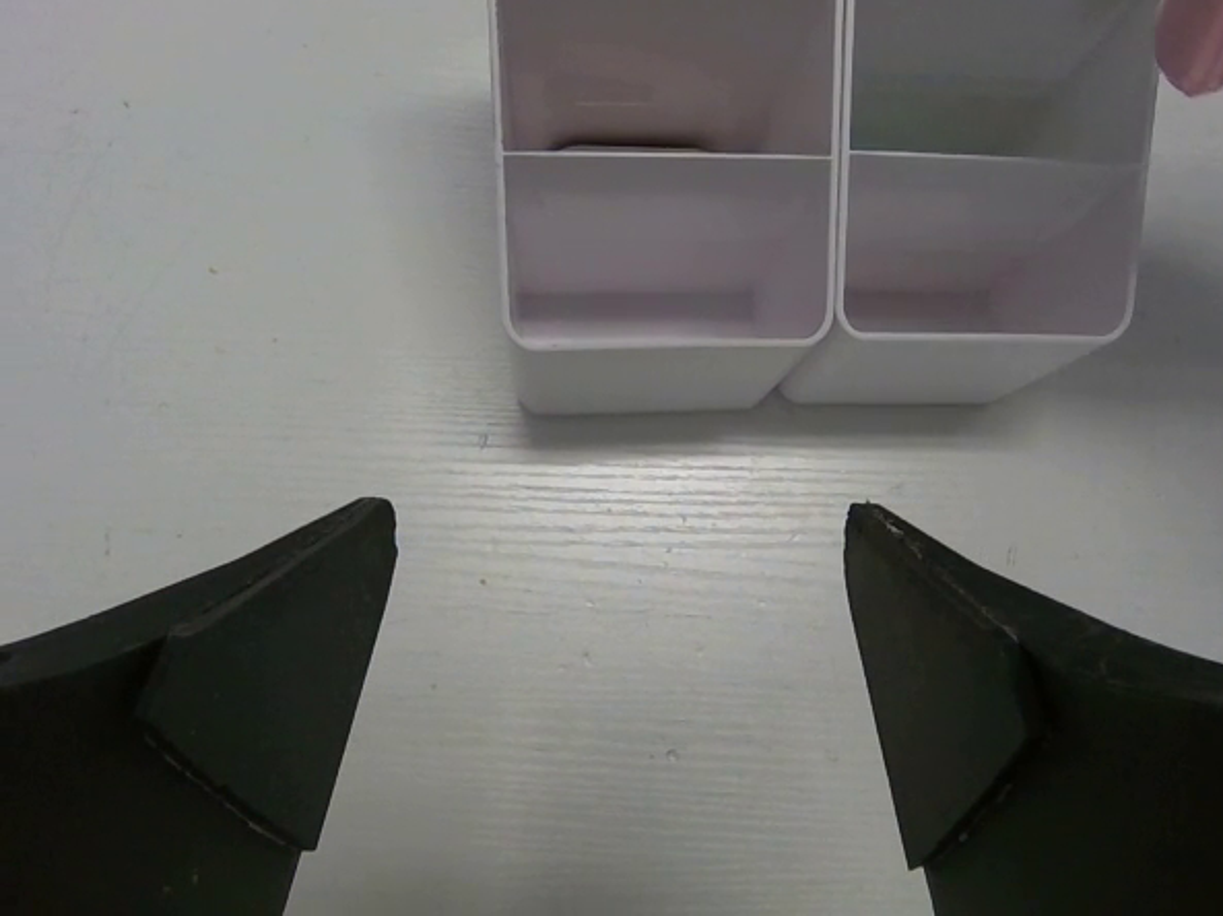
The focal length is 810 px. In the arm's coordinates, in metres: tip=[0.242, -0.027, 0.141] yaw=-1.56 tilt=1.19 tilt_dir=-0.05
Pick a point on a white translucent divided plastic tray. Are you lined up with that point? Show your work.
White translucent divided plastic tray: pixel (941, 120)
Going straight down, the gripper lands at: (575, 593)
Offset right in the picture ≈ 0.124 m
Offset up in the picture ≈ 0.165 m
Picture right, in the arm's axes = (cos(yaw), sin(yaw)) = (cos(-1.56), sin(-1.56)) = (0.011, -1.000)
Picture up, in the arm's axes = (-sin(yaw), cos(yaw)) = (1.000, 0.011)
Move = offset right × picture right + offset up × picture up = 0.124 × (0.011, -1.000) + 0.165 × (1.000, 0.011) = (0.166, -0.122) m
Goal = tip + move = (0.242, -0.027) + (0.166, -0.122) = (0.408, -0.149) m
Distance to move = √(0.166² + (-0.122)²) = 0.206 m
Lined up (within 0.02 m)? 0.206 ≥ 0.02, so no
